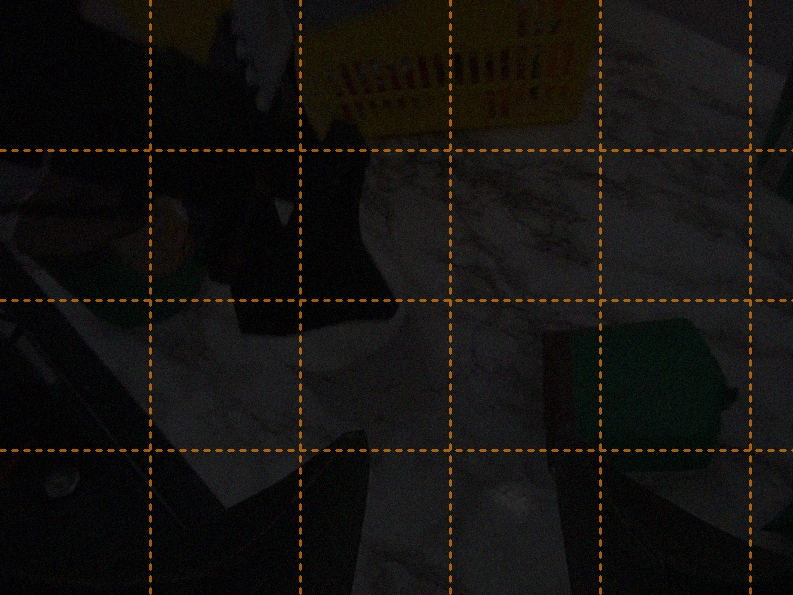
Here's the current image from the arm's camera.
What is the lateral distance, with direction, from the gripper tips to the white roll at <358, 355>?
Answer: left by 8.0 centimetres
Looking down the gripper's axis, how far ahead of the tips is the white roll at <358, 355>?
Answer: approx. 19.3 centimetres
